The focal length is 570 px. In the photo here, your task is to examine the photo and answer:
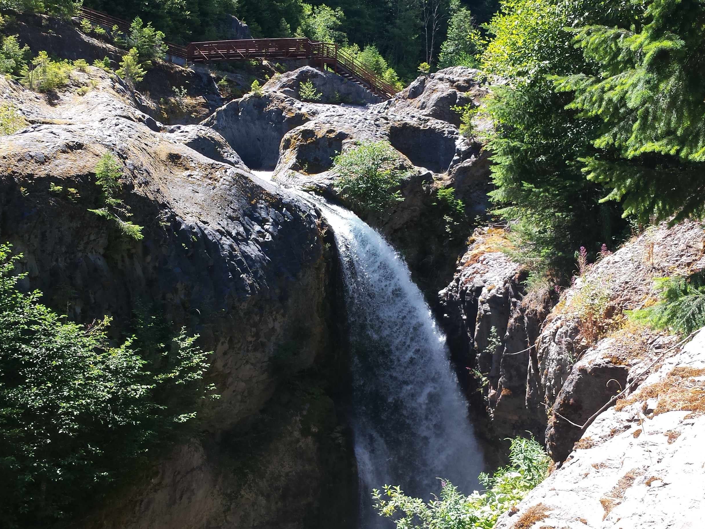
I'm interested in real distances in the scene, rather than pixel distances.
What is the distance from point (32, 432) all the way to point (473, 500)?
5.96 metres

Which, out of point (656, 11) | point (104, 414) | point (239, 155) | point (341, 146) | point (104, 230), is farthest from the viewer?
point (239, 155)

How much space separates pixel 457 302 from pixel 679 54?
957 centimetres

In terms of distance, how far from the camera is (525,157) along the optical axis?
1162 centimetres

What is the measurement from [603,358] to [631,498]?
12.4 ft

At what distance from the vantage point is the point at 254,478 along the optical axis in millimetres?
11788

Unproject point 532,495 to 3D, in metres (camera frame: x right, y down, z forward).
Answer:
(1.62, 2.08, 5.24)

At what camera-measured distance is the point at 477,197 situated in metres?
17.2

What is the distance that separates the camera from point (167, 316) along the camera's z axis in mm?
10174

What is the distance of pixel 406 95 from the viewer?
22585 mm

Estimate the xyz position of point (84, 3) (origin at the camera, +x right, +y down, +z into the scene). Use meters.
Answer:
(-12.66, -12.31, 26.43)

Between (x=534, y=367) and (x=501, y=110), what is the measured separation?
5.14 metres

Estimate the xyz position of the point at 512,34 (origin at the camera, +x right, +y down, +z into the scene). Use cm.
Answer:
(374, -541, 1365)

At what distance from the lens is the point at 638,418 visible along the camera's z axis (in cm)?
521

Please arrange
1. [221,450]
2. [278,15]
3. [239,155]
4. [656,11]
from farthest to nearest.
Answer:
[278,15], [239,155], [221,450], [656,11]

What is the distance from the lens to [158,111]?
22.9 m

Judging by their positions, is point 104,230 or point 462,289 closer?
point 104,230

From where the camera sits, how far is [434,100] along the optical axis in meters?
20.8

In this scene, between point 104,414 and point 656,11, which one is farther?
point 104,414

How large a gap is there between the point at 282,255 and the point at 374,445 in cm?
507

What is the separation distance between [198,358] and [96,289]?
6.80 ft

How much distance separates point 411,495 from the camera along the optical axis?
510 inches

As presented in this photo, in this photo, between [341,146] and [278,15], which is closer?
[341,146]
